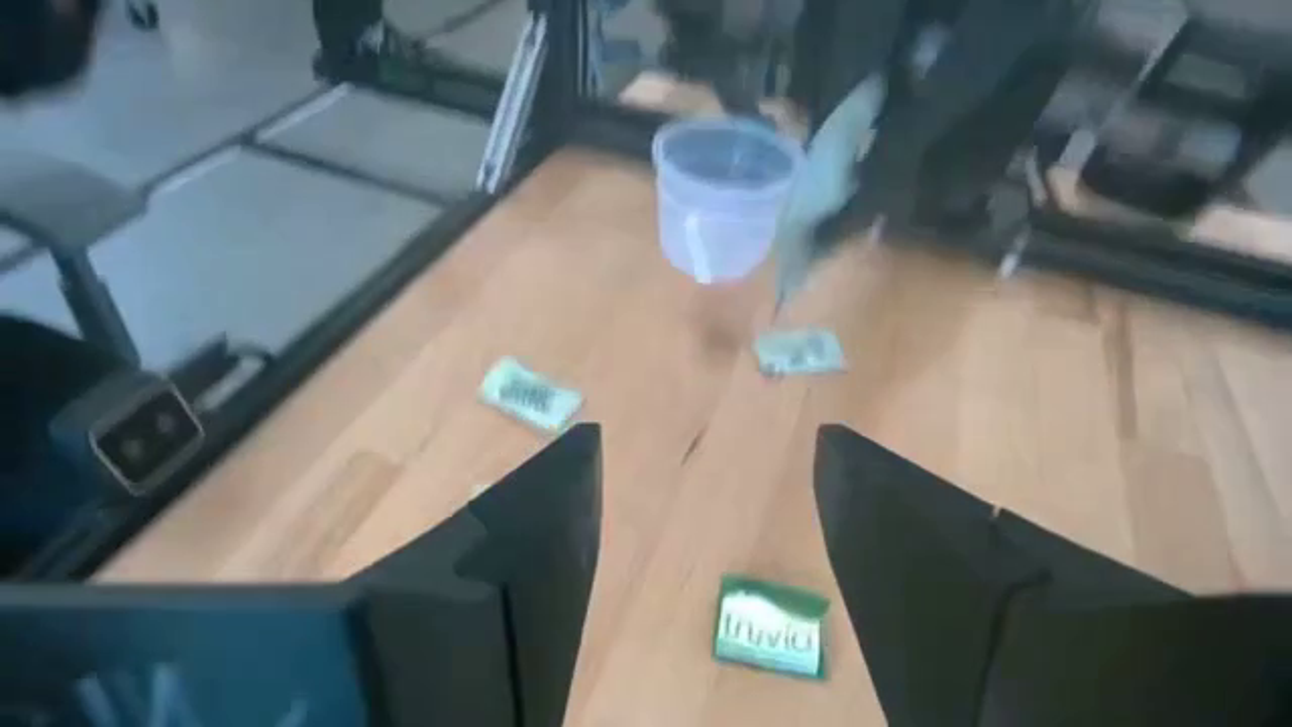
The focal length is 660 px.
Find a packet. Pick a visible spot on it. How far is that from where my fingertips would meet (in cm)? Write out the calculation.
Where the fingertips would meet: pixel (707, 472), depth ≈ 10.9 cm
Packet: pixel (772, 627), depth ≈ 30.2 cm
Ahead = object depth - fingertip depth = 30.2 - 10.9 = 19.3 cm
Right of the fingertips ≈ 4.9 cm
Down from the fingertips ≈ 10.4 cm
Total distance = √(ahead² + right² + down²) = √(19.3² + 4.9² + 10.4²) = 22.5 cm
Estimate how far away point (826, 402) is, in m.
0.408
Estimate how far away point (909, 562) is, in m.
0.076
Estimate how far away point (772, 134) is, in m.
0.472
